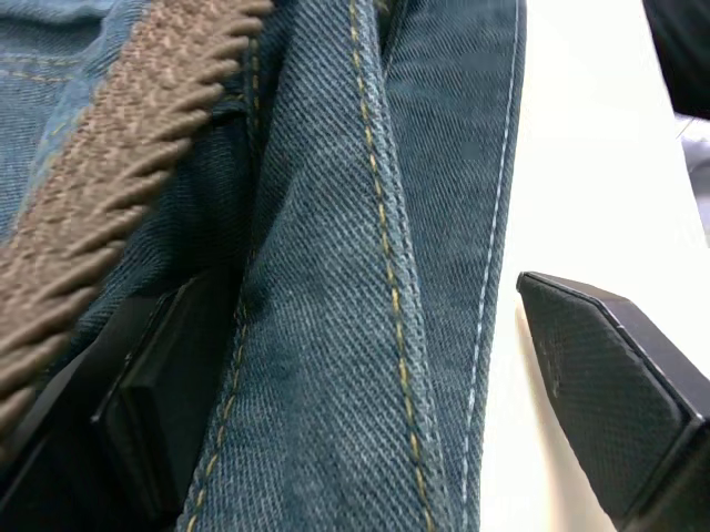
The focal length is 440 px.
(1) Does pixel x=429, y=251 lie farther from the camera than pixel x=326, y=173?
Solution: Yes.
(2) Which object lies further away from the lens, pixel x=541, y=513 or pixel x=122, y=396?
Solution: pixel x=541, y=513
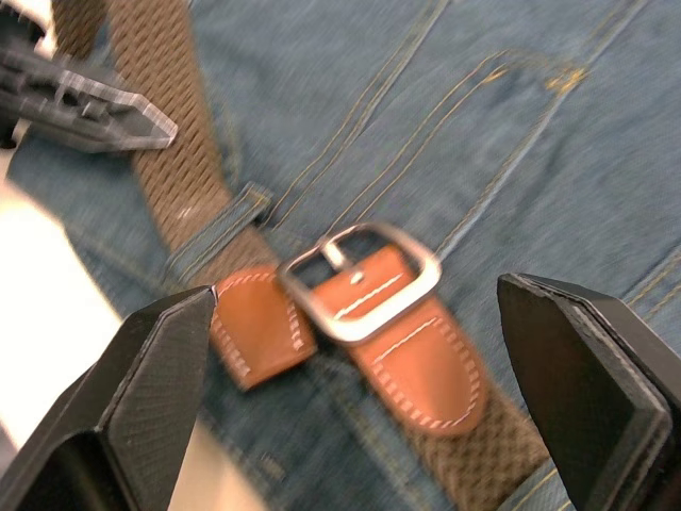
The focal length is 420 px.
(3) Does pixel x=635, y=233 lie farther from the camera than pixel x=505, y=102?
Solution: No.
(4) Which object lies further away from the lens, pixel x=165, y=476 or pixel x=297, y=462?
Solution: pixel x=297, y=462
